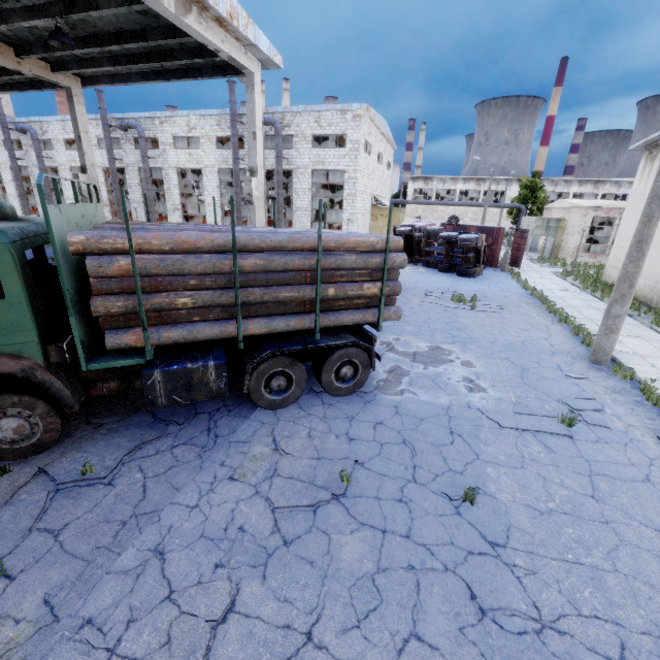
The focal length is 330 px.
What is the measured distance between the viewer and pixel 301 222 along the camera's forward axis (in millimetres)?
28984

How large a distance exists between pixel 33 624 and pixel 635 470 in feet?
28.9

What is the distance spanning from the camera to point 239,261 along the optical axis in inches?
218

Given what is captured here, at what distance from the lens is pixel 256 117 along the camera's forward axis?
9789mm

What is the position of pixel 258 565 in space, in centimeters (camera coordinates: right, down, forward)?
(-88, 288, 404)

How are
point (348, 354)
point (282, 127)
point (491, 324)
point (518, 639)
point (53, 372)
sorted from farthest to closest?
point (282, 127), point (491, 324), point (348, 354), point (53, 372), point (518, 639)

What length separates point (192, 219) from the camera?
39.0 metres

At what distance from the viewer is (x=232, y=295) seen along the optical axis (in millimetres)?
5672

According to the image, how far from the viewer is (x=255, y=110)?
9.71 m

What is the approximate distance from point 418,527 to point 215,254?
17.0ft

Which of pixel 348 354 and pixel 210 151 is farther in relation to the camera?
pixel 210 151

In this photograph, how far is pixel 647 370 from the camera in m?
9.71

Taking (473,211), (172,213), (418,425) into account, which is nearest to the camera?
(418,425)

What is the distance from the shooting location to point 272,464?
561 cm

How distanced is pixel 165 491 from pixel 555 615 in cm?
523

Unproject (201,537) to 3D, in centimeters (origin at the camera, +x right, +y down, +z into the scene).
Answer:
(-169, 274, 434)

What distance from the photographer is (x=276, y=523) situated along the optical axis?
4582 millimetres

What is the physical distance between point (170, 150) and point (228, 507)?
34710 mm

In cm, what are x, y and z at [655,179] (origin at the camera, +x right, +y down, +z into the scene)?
(821, -379, 833)

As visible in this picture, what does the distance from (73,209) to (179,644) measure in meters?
6.06

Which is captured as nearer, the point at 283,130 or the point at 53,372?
the point at 53,372

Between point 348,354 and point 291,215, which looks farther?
point 291,215

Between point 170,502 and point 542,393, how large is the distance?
8.41m
